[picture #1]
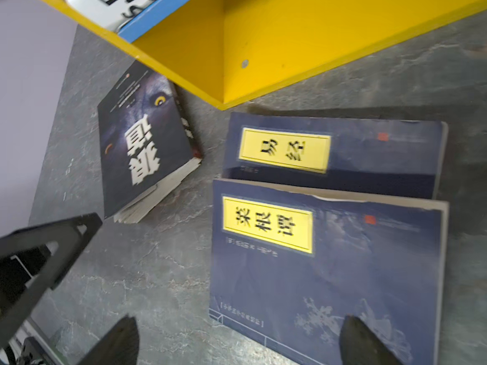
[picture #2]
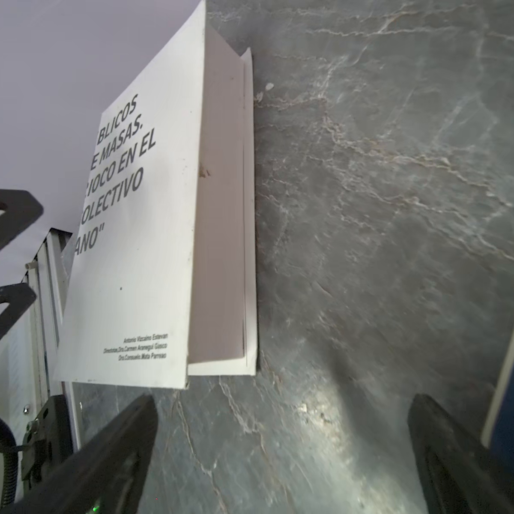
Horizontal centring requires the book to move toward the right.
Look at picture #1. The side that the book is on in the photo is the right.
